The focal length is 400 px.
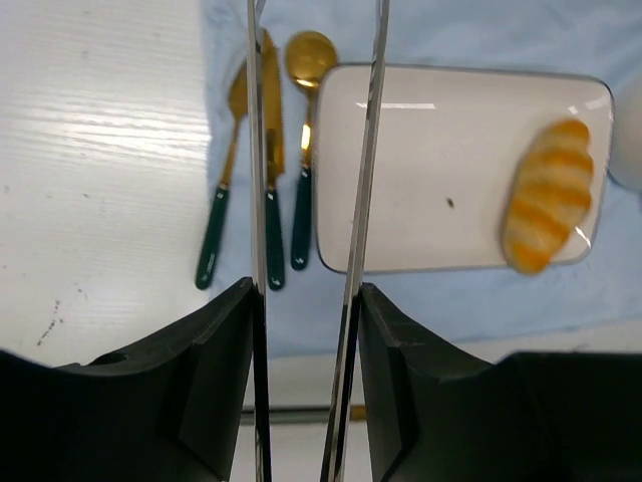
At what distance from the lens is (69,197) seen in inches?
11.19

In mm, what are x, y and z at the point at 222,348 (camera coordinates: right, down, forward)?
(-25, 27, 101)

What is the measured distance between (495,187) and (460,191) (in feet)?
0.10

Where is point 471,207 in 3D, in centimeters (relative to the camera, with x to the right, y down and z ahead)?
(12.8, -3.2, 33.4)

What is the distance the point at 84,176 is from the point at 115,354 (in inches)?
9.97

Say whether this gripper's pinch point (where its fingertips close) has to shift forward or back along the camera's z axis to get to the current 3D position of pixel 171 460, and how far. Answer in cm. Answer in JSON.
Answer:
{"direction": "back", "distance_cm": 7.7}

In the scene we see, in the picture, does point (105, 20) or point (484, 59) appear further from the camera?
point (484, 59)

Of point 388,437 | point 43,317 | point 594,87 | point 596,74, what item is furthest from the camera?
point 596,74

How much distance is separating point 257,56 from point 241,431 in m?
0.30

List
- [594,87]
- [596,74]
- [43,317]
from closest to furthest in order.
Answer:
[43,317] → [594,87] → [596,74]

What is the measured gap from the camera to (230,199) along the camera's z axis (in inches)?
11.86

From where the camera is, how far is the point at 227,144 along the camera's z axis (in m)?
0.29

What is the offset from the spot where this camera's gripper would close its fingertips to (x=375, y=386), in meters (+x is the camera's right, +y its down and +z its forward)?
(0.019, 0.017, -0.056)

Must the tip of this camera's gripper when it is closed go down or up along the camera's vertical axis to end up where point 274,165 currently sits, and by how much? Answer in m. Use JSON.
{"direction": "up", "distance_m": 0.078}

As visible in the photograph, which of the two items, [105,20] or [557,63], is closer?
[105,20]

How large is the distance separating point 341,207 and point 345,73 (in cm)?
9.5

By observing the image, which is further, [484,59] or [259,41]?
[484,59]

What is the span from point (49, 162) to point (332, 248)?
0.21m

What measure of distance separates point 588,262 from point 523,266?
0.12m

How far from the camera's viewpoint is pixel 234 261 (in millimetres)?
312

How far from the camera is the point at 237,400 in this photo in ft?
0.39

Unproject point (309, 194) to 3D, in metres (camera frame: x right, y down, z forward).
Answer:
(-0.009, -0.039, 0.307)

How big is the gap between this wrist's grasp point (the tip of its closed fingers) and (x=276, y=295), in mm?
179

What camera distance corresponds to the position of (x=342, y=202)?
30.3 centimetres

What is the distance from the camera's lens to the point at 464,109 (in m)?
0.31

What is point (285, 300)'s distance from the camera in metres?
0.33

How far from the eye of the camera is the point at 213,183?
0.30m
